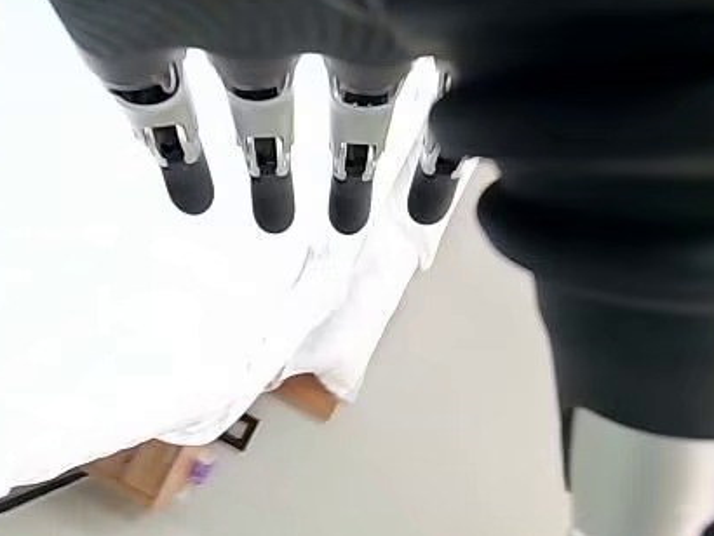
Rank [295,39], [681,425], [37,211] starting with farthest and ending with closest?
1. [37,211]
2. [295,39]
3. [681,425]

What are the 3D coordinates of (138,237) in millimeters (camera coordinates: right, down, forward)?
(-186, -25, 469)

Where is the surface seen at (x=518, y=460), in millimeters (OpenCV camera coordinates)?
(474, 566, 1547)

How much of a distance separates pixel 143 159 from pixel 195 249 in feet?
0.485

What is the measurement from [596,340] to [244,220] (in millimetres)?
629

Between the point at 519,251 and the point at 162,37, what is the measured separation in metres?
0.063

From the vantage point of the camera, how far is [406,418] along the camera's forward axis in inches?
63.11

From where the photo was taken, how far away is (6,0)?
0.995 feet

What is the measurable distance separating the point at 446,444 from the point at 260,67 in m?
1.594

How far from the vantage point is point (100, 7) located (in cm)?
8.4

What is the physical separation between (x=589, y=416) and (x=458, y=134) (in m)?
0.040

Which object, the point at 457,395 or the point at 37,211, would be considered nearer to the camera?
the point at 37,211

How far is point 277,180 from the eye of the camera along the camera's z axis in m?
0.176

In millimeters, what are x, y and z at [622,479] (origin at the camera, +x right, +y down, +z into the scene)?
(35, 28, 70)

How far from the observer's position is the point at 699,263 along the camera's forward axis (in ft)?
0.178

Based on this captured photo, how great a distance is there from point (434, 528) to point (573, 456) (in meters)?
1.658

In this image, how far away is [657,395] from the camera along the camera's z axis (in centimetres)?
6.3

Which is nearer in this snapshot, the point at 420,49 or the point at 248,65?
the point at 420,49

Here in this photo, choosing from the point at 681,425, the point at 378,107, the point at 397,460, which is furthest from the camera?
the point at 397,460

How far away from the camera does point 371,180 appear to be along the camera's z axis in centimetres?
17.8

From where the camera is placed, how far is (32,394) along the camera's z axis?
0.421m

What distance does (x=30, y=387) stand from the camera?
1.365 feet
